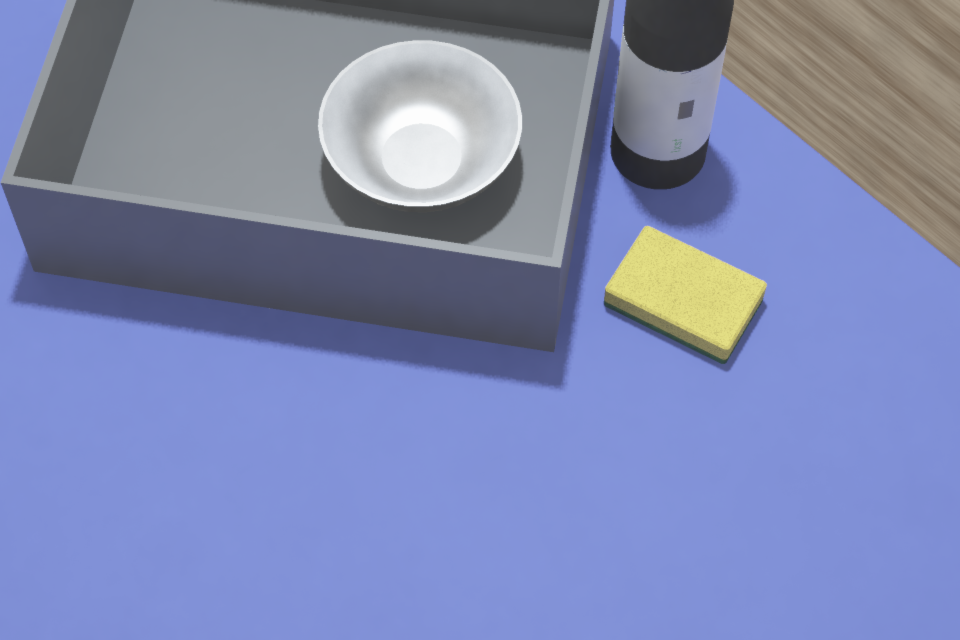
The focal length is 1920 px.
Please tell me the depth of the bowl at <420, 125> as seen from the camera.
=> The z-distance from the camera to the bowl at <420, 125> is 1.52 m.
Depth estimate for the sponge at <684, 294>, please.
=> Relative to the camera, the sponge at <684, 294> sits at a depth of 1.42 m.
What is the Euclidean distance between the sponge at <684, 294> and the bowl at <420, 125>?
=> A straight line from the sponge at <684, 294> to the bowl at <420, 125> would be 0.26 m long.
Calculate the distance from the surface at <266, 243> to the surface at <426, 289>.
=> The surface at <266, 243> and the surface at <426, 289> sit about 0.12 m from each other.
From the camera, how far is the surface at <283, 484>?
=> From the viewpoint of this photo, the surface at <283, 484> is 1.37 m away.
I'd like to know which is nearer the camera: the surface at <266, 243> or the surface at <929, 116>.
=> Between the surface at <929, 116> and the surface at <266, 243>, the nearer to the camera turns out to be the surface at <266, 243>.
